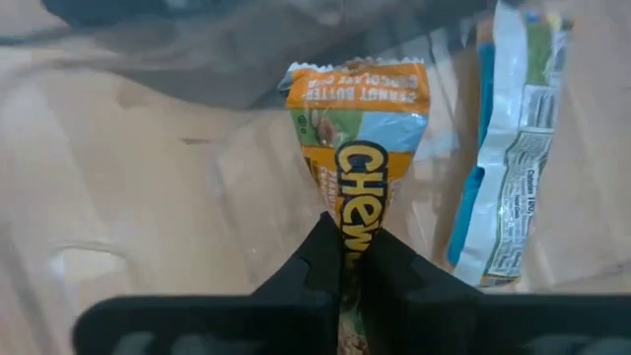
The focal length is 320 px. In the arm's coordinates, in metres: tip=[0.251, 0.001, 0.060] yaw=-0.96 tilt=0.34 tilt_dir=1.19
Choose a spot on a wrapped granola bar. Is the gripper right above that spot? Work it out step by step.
Wrapped granola bar: pixel (357, 128)
Where the gripper would land: (358, 200)
Error right in the picture ~ 0.006 m
Error up in the picture ~ 0.031 m
Picture right, in the arm's axes = (cos(yaw), sin(yaw)) = (cos(-0.96), sin(-0.96)) = (0.574, -0.819)
Picture up, in the arm's axes = (-sin(yaw), cos(yaw)) = (0.819, 0.574)
Move = error right * picture right + error up * picture up = 0.006 * (0.574, -0.819) + 0.031 * (0.819, 0.574) = (0.029, 0.013) m
Goal = tip + move = (0.251, 0.001) + (0.029, 0.013) = (0.280, 0.014) m
Distance to move = sqrt(0.029**2 + 0.013**2) = 0.032 m
Lined up (within 0.02 m)? 0.032 >= 0.02, so no
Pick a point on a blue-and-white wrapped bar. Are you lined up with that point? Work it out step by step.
Blue-and-white wrapped bar: pixel (503, 148)
Where the gripper would land: (358, 200)
Error right in the picture ~ 0.065 m
Error up in the picture ~ 0.028 m
Picture right, in the arm's axes = (cos(yaw), sin(yaw)) = (cos(-0.96), sin(-0.96)) = (0.574, -0.819)
Picture up, in the arm's axes = (-sin(yaw), cos(yaw)) = (0.819, 0.574)
Move = error right * picture right + error up * picture up = 0.065 * (0.574, -0.819) + 0.028 * (0.819, 0.574) = (0.060, -0.037) m
Goal = tip + move = (0.251, 0.001) + (0.060, -0.037) = (0.311, -0.036) m
Distance to move = sqrt(0.060**2 + (-0.037)**2) = 0.070 m
Lined up (within 0.02 m)? 0.070 >= 0.02, so no
